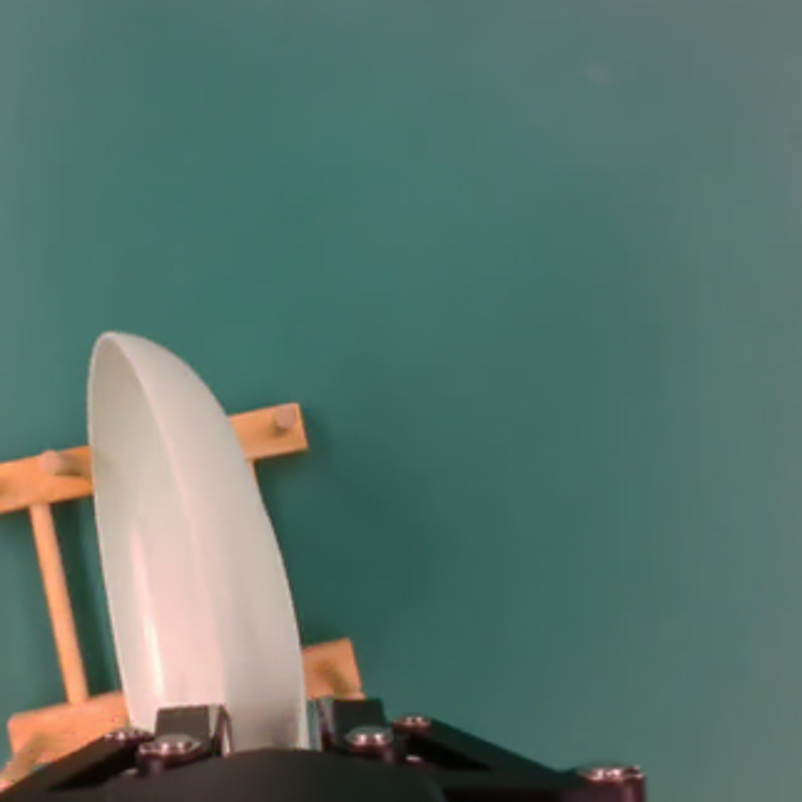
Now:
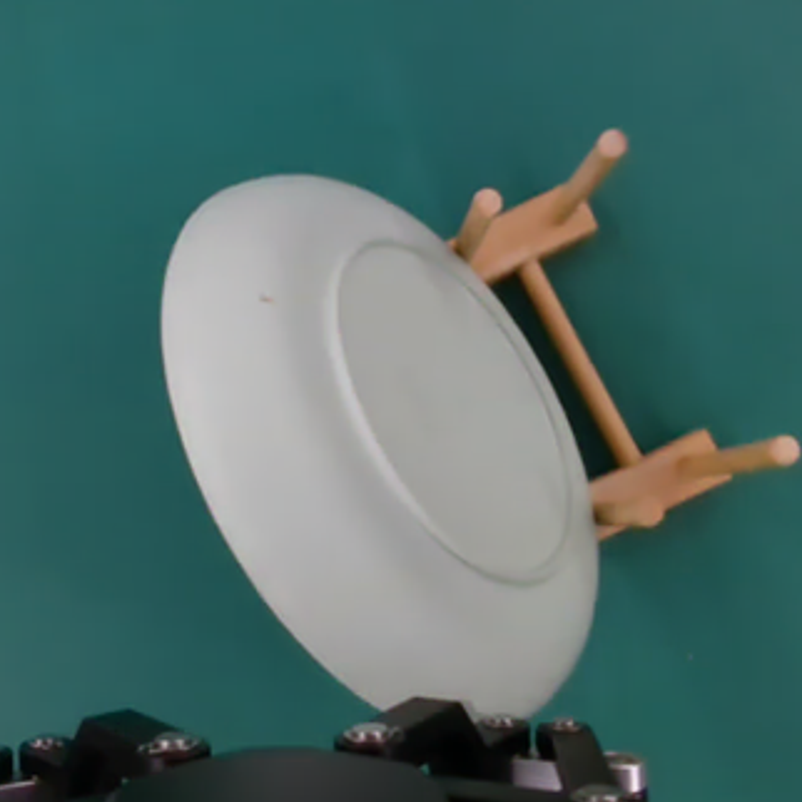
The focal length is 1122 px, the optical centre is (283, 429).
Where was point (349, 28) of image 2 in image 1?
[170, 209]
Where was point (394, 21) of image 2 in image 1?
[210, 216]
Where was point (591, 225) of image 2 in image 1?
[306, 449]
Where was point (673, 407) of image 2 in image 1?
[324, 622]
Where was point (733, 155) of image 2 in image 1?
[447, 429]
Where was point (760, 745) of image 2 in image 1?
out of view
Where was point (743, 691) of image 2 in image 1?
out of view
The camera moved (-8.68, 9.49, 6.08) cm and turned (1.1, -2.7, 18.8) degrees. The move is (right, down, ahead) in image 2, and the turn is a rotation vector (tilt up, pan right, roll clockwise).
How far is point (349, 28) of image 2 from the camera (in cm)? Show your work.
In image 1: (170, 209)
Lens distortion: small
With the camera's turn undone = (170, 209) rotated by (-1.1, 2.7, -18.8) degrees = (162, 271)
Parallax in y = 271 - 28 = 243 px
Pixels from centre = 271 - 429 = -158 px
Depth = (focal length × move down - pixels from centre × move ahead) / parallax = (1122 × 9.49 - (-158) × 6.08) / 243 = (10647.78 - (-960.64)) / 243 = 11608.42 / 243 = 47.8 cm
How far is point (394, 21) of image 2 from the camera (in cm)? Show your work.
In image 1: (210, 216)
Lens distortion: small
With the camera's turn undone = (210, 216) rotated by (-1.1, 2.7, -18.8) degrees = (201, 265)
Parallax in y = 265 - 21 = 244 px
Pixels from centre = 265 - 429 = -164 px
Depth = (focal length × move down - pixels from centre × move ahead) / parallax = (1122 × 9.49 - (-164) × 6.08) / 244 = (10647.78 - (-997.12)) / 244 = 11644.9 / 244 = 47.7 cm
